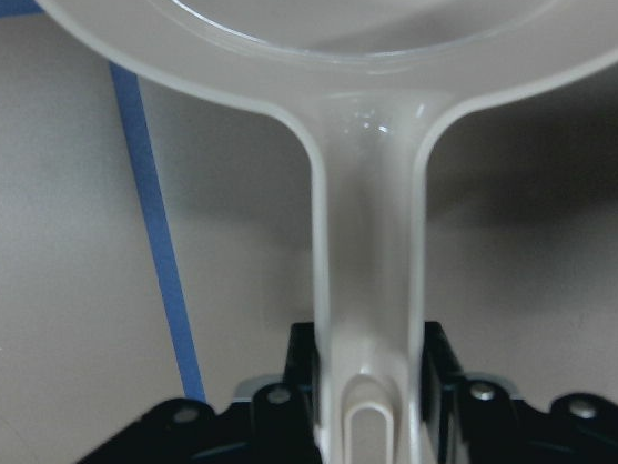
Okay, pixel (52, 138) versus pixel (168, 361): which one's closer to the camera? Format: JSON
Answer:
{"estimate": "pixel (52, 138)"}
For my depth test, please say which of pixel (192, 26) and pixel (124, 355) is the farther object. Format: JSON
Answer:
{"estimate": "pixel (124, 355)"}
In terms of depth, which comes first from the camera: pixel (23, 71) or pixel (323, 154)? Format: JSON
Answer:
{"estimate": "pixel (323, 154)"}
For this image, determine the depth of pixel (114, 22). (Unit: centimeters) Format: JSON
Answer:
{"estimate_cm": 15.7}
